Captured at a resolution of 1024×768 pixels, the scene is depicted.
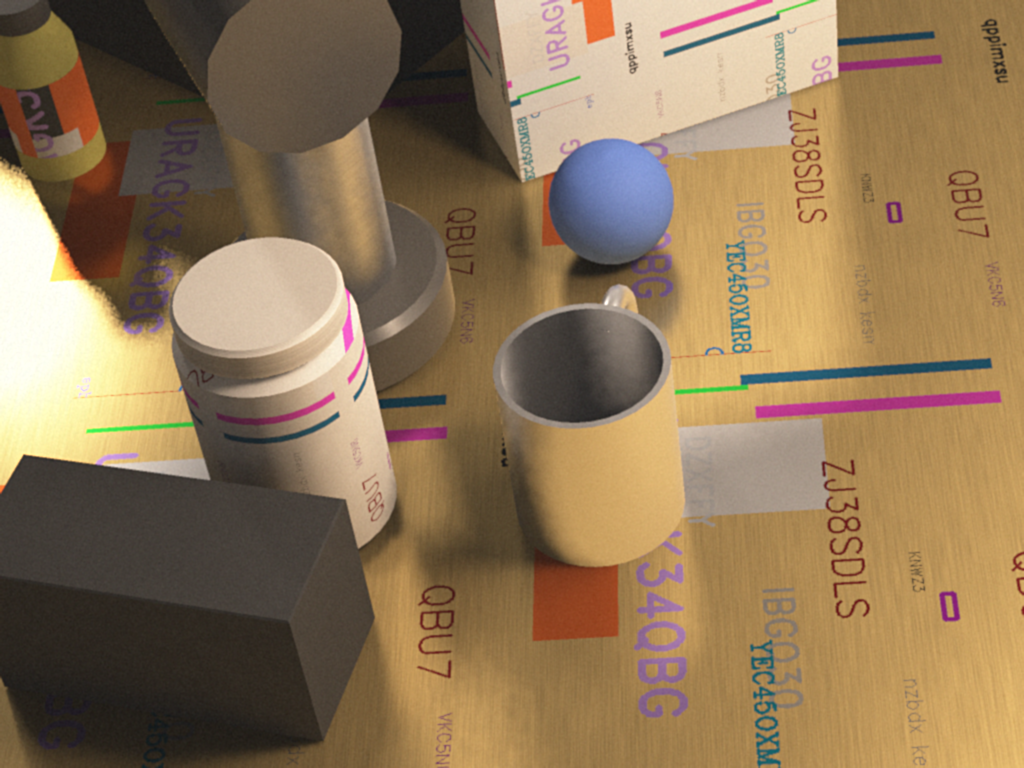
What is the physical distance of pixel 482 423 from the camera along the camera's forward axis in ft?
3.324

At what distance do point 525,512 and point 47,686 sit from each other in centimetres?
20.2

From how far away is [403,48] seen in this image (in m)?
1.185

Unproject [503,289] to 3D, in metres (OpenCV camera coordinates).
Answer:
(-0.004, -0.043, 1.073)

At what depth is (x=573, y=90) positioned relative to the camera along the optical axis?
110.0cm

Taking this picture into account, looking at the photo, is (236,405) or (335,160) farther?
(335,160)

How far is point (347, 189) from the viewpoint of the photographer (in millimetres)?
984

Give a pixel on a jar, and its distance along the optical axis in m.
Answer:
[282,377], 0.891 m

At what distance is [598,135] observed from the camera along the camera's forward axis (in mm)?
1123

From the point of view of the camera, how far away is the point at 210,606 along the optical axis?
0.860m

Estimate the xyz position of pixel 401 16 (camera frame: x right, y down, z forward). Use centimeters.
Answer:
(-5.5, -18.4, 117.3)

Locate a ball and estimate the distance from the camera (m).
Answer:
[611,201], 1.036 m

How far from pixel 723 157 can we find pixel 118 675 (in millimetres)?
398

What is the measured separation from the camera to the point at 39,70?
112.4 centimetres

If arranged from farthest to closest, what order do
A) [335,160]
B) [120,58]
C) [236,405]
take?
[120,58]
[335,160]
[236,405]

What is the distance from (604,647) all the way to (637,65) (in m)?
0.315

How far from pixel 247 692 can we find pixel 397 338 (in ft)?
0.633

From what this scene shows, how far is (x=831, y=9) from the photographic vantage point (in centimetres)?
112.5

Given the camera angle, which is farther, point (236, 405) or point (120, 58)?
point (120, 58)
